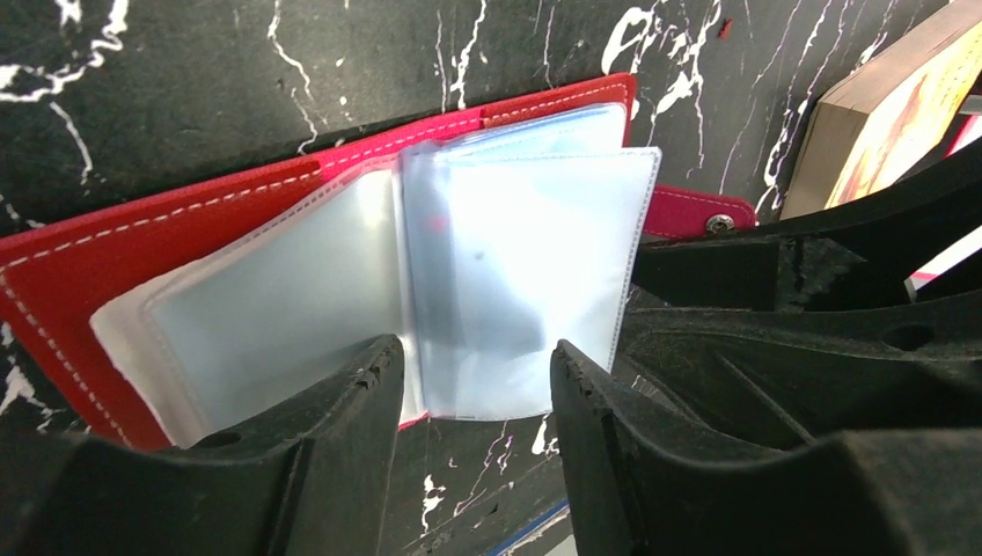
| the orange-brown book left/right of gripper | Right |
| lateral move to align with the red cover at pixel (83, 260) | Left 0.07 m |
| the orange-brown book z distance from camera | 0.25 m |
